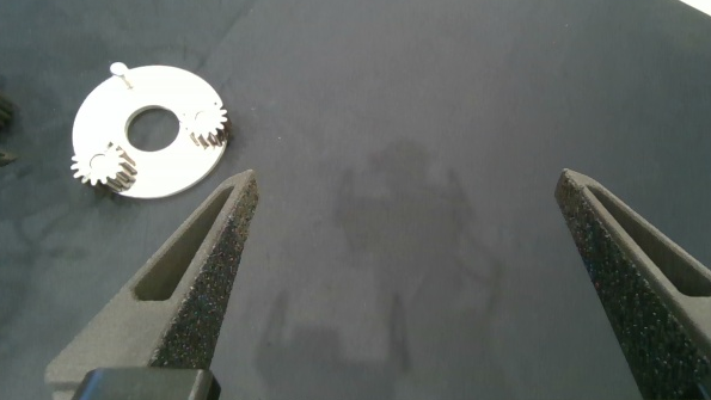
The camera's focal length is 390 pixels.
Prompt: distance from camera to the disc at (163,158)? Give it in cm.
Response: approx. 37.2 centimetres

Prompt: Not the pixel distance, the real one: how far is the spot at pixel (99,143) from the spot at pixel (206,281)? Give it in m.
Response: approx. 0.355 metres

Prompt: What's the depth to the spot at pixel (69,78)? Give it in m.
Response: approx. 0.394 metres

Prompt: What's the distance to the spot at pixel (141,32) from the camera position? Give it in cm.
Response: approx. 41.6 centimetres

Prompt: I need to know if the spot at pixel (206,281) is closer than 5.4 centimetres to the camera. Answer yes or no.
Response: no

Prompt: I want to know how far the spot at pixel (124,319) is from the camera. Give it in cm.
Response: approx. 7.4 centimetres

